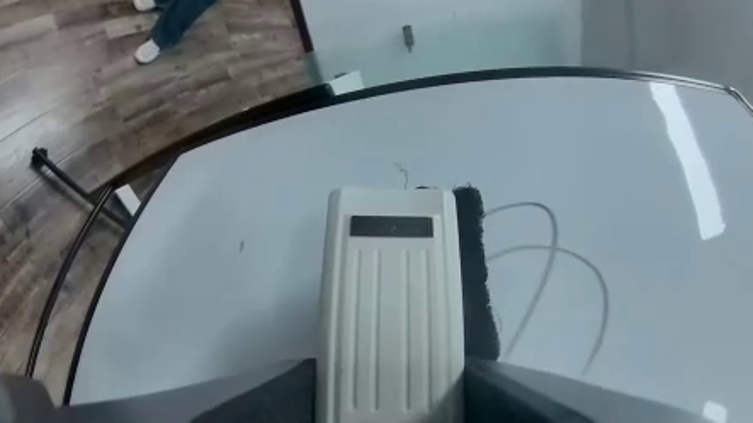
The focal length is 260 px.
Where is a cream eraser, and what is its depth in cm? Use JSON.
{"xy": [388, 315], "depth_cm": 9.0}
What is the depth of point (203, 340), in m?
0.164
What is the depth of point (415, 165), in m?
0.202
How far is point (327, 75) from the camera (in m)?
2.082
